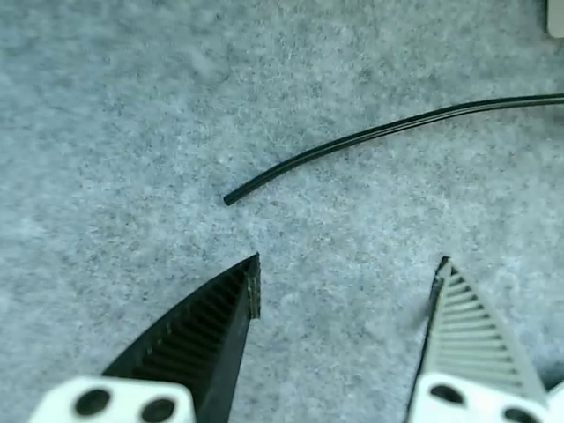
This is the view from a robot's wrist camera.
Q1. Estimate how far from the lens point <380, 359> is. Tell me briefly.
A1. Point <380, 359> appears at a camera distance of 16.1 cm.

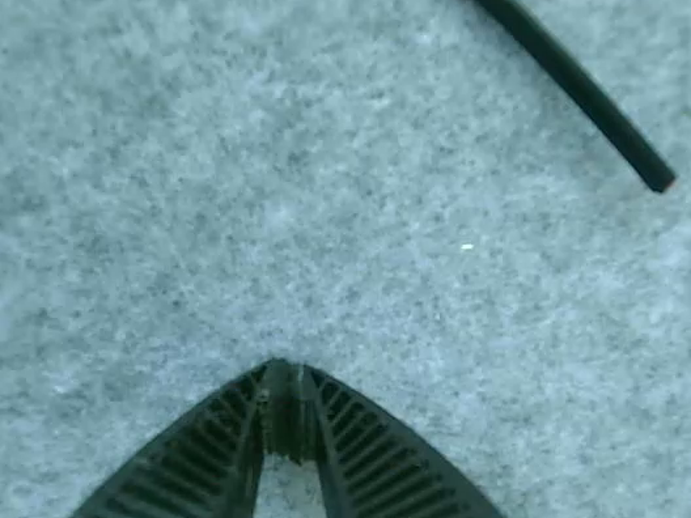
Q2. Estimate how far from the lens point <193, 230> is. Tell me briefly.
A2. Point <193, 230> appears at a camera distance of 11.2 cm.

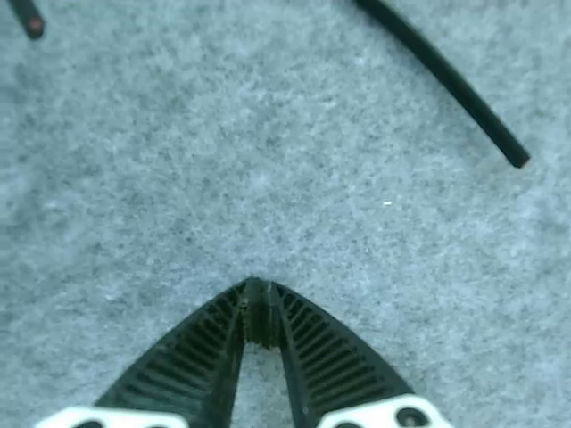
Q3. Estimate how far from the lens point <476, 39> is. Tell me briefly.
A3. Point <476, 39> appears at a camera distance of 10.8 cm.

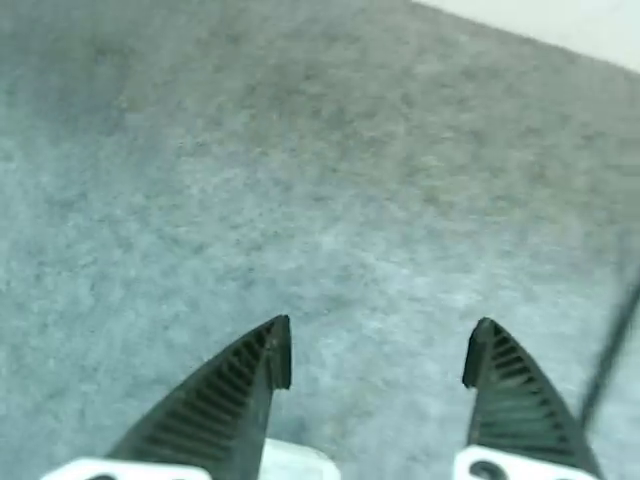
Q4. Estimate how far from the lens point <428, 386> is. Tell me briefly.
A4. Point <428, 386> appears at a camera distance of 15.5 cm.

